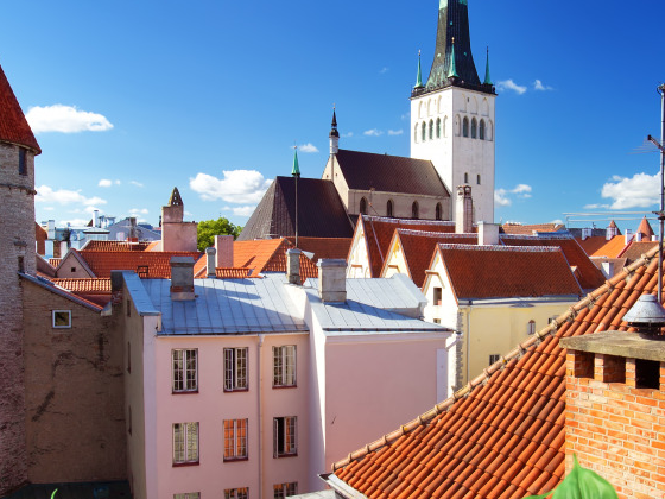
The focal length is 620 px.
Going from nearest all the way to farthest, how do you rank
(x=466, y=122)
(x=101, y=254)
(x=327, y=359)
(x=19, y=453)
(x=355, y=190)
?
(x=327, y=359) < (x=19, y=453) < (x=101, y=254) < (x=355, y=190) < (x=466, y=122)

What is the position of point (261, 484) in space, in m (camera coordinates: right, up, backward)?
(-1.67, -5.47, -14.23)

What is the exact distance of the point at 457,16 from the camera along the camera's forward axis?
65111 millimetres

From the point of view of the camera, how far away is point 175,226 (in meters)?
32.4

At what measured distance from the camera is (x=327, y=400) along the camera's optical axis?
1405 cm

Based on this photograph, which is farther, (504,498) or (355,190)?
(355,190)

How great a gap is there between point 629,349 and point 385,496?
3.03 metres

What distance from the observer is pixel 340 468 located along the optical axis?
298 inches

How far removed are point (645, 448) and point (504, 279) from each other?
72.8 ft

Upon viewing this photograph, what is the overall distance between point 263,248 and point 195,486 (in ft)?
77.7

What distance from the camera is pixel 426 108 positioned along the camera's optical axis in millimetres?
67128

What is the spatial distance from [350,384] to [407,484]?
7694mm

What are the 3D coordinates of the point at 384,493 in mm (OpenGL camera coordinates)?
(530, -2620, -6714)

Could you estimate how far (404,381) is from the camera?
14.9m

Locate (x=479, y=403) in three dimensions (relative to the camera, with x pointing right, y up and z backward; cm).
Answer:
(164, -177, -733)

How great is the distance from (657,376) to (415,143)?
64.8 metres

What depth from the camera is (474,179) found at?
66065 mm

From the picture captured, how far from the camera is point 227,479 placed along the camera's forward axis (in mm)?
13847

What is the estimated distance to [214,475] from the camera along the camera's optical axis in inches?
540

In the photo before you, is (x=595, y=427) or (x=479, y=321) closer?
(x=595, y=427)

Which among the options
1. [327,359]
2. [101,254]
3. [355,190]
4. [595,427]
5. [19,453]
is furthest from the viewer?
[355,190]

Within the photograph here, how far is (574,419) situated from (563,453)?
701mm

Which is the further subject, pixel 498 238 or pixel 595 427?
pixel 498 238
